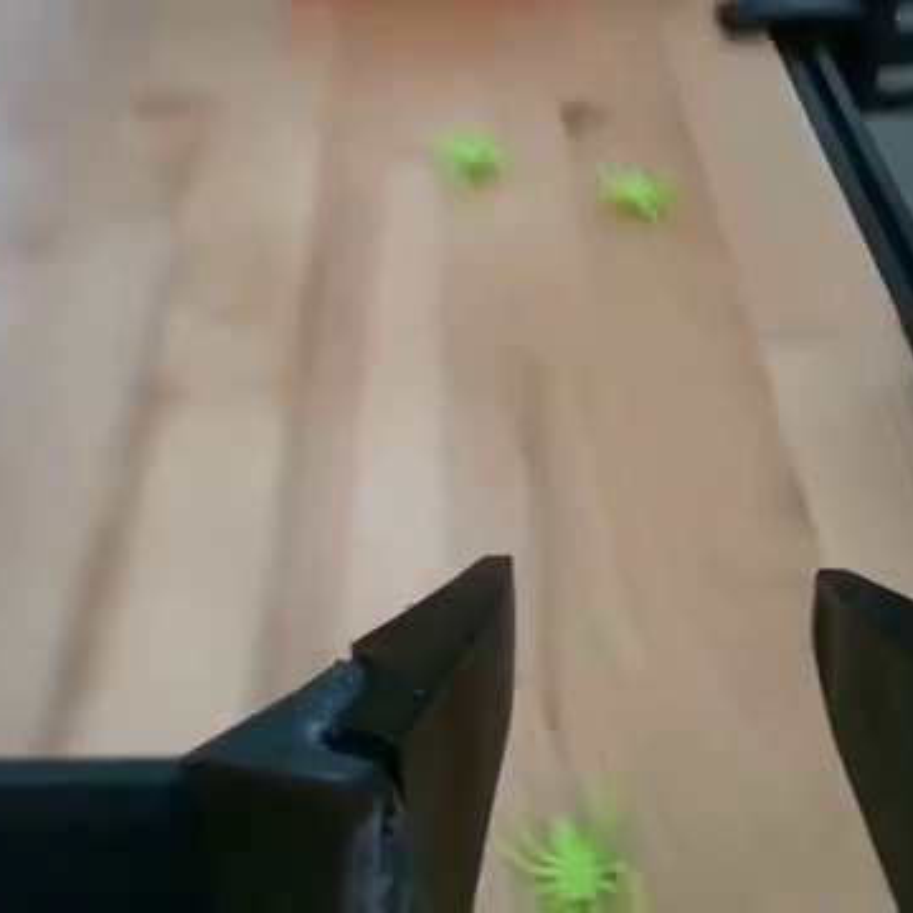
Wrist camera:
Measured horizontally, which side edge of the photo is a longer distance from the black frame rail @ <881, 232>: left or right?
Left
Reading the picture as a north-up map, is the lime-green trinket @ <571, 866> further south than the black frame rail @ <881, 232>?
Yes
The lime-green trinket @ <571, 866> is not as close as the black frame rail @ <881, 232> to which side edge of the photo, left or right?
Right
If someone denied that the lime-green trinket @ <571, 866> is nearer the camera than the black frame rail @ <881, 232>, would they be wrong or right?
Wrong
